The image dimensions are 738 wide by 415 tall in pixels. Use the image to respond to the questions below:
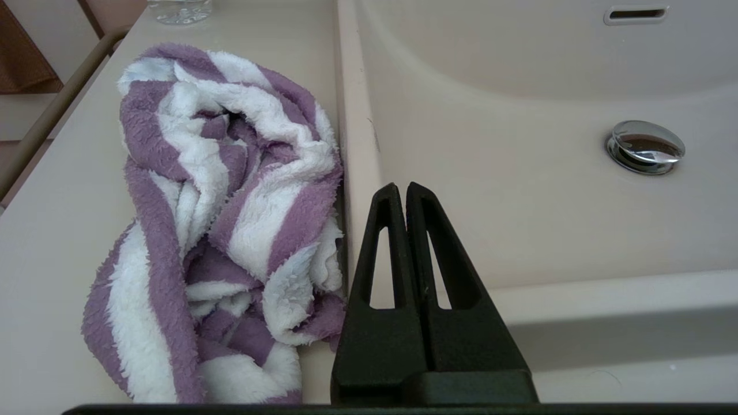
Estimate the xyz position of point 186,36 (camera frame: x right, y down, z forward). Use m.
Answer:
(-0.199, -0.191, 0.402)

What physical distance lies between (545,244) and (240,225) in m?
0.246

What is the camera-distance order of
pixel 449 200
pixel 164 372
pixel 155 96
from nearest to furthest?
pixel 164 372
pixel 155 96
pixel 449 200

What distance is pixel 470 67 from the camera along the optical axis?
16.04 inches

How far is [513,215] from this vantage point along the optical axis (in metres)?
0.326

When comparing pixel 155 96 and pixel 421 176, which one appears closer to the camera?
pixel 155 96

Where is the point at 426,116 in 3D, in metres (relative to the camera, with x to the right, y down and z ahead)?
(0.059, -0.099, 0.386)

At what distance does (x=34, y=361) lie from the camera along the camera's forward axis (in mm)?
173

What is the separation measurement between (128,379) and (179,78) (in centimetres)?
19.0

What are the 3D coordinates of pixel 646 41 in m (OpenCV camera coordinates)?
(0.294, -0.182, 0.393)

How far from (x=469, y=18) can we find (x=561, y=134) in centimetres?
15.5

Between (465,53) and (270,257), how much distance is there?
0.336 meters

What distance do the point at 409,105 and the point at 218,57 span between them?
7.41 inches

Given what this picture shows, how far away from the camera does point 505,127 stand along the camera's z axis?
40.1 cm

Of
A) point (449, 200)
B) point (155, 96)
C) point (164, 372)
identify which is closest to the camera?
point (164, 372)

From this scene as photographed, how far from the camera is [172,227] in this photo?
169 millimetres

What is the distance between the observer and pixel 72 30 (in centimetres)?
46.9

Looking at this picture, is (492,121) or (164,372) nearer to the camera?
(164,372)

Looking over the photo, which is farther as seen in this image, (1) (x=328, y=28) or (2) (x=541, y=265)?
(1) (x=328, y=28)

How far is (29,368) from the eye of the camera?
0.171m

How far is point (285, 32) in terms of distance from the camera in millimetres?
410

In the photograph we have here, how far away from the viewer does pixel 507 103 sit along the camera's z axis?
1.393 feet

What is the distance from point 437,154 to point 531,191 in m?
0.093
